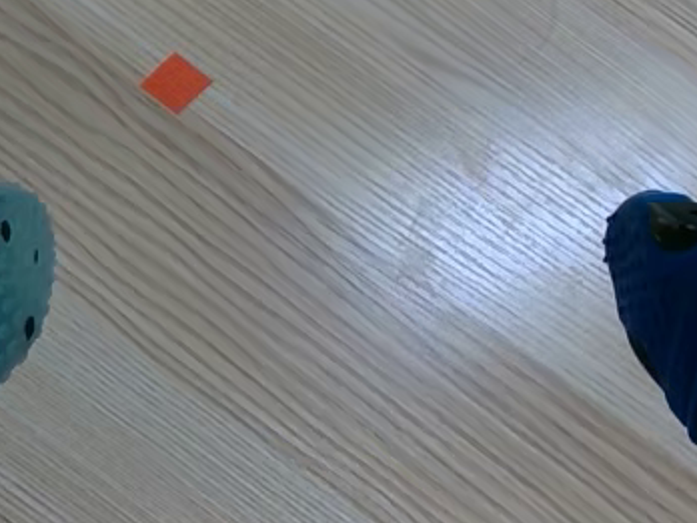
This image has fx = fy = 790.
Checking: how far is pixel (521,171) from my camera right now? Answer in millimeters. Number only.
325
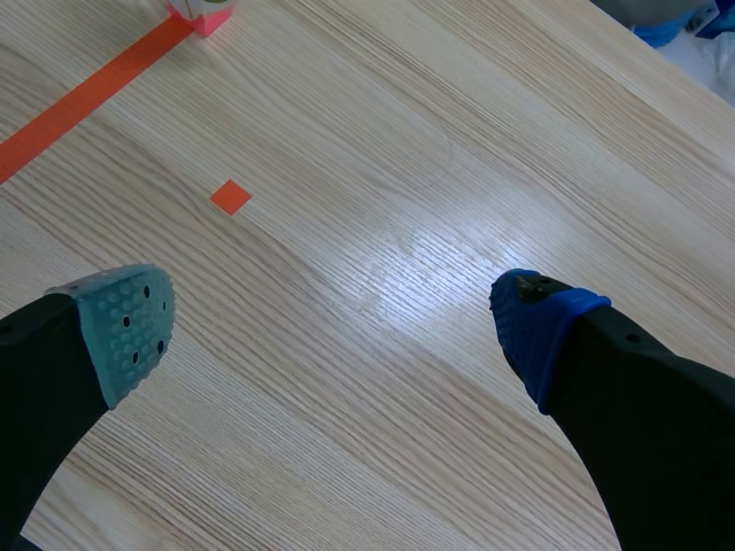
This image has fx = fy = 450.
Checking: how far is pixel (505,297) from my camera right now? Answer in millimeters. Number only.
114
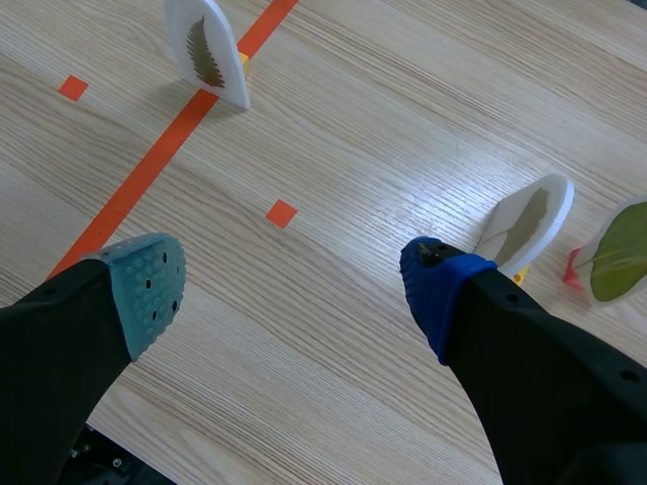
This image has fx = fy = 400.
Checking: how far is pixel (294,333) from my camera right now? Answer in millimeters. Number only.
314
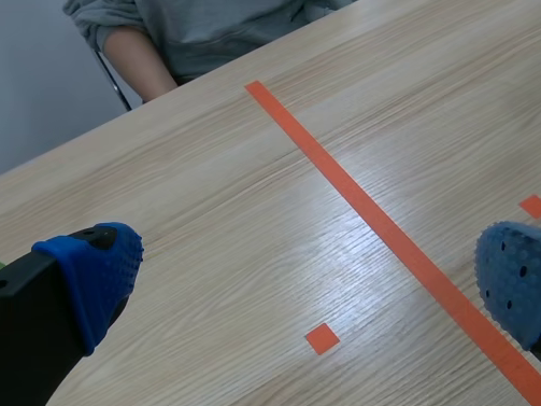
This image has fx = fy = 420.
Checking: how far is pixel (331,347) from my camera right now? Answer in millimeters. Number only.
314
